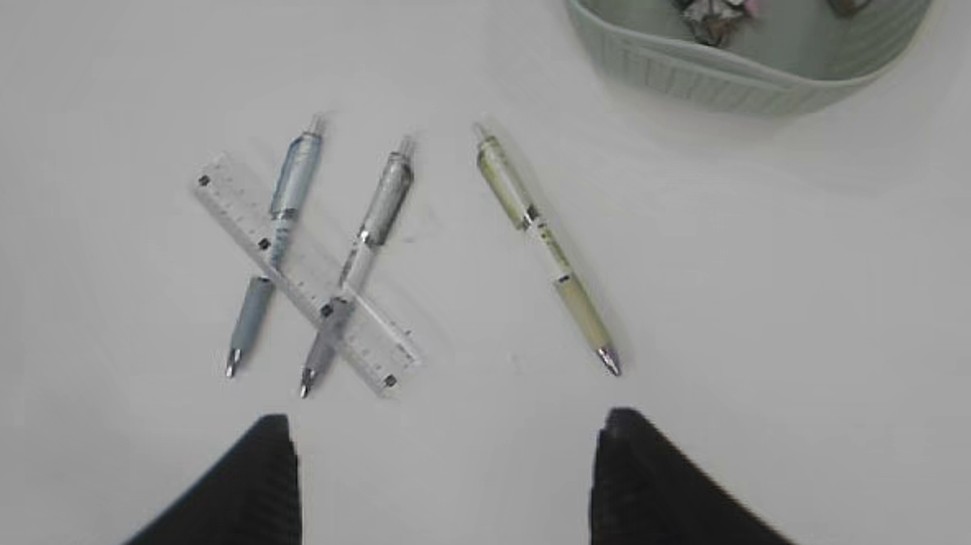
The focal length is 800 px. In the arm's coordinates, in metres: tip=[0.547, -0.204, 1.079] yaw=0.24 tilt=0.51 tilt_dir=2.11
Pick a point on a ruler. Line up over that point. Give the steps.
Ruler: pixel (373, 345)
Where the gripper would land: (521, 347)
Gap right in the image ≈ -0.078 m
Gap up in the image ≈ 0.001 m
Image right, in the arm's axes = (cos(yaw), sin(yaw)) = (cos(0.24), sin(0.24)) = (0.971, 0.238)
Image up, in the arm's axes = (-sin(yaw), cos(yaw)) = (-0.238, 0.971)
Move = gap right × image right + gap up × image up = -0.078 × (0.971, 0.238) + 0.001 × (-0.238, 0.971) = (-0.076, -0.018) m
Goal = tip + move = (0.547, -0.204) + (-0.076, -0.018) = (0.471, -0.222) m
Length of the move = √((-0.076)² + (-0.018)²) = 0.078 m
Lined up already (within 0.02 m)? 0.078 ≥ 0.02, so no
